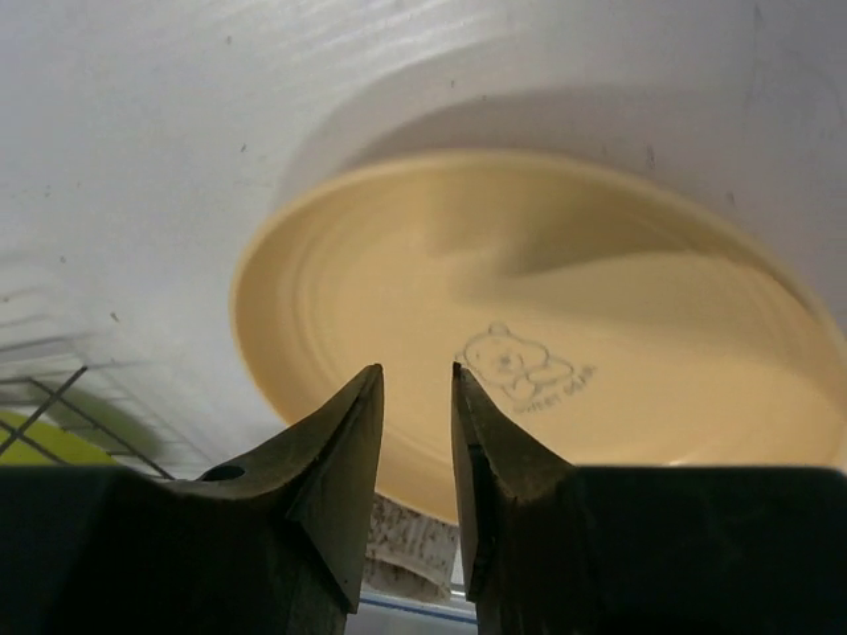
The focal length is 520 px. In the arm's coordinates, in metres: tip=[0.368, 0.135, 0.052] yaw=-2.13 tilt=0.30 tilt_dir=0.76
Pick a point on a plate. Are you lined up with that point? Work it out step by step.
Plate: pixel (616, 316)
Where the gripper would land: (455, 282)
Gap right in the image ≈ 0.054 m
Gap up in the image ≈ -0.002 m
Image right, in the arm's axes = (cos(yaw), sin(yaw)) = (cos(-2.13), sin(-2.13)) = (-0.531, -0.848)
Image up, in the arm's axes = (-sin(yaw), cos(yaw)) = (0.848, -0.531)
Move = gap right × image right + gap up × image up = 0.054 × (-0.531, -0.848) + (-0.002) × (0.848, -0.531) = (-0.030, -0.045) m
Target = tip + move = (0.368, 0.135) + (-0.030, -0.045) = (0.338, 0.090) m
Length of the move = √((-0.030)² + (-0.045)²) = 0.054 m
Lined up (within 0.02 m)? 0.054 ≥ 0.02, so no
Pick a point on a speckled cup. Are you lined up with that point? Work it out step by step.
Speckled cup: pixel (410, 552)
Where the gripper would land: (455, 282)
Gap right in the image ≈ -0.013 m
Gap up in the image ≈ -0.185 m
Image right, in the arm's axes = (cos(yaw), sin(yaw)) = (cos(-2.13), sin(-2.13)) = (-0.531, -0.848)
Image up, in the arm's axes = (-sin(yaw), cos(yaw)) = (0.848, -0.531)
Move = gap right × image right + gap up × image up = -0.013 × (-0.531, -0.848) + (-0.185) × (0.848, -0.531) = (-0.150, 0.109) m
Target = tip + move = (0.368, 0.135) + (-0.150, 0.109) = (0.218, 0.244) m
Length of the move = √((-0.150)² + 0.109²) = 0.185 m
Lined up (within 0.02 m)? 0.185 ≥ 0.02, so no
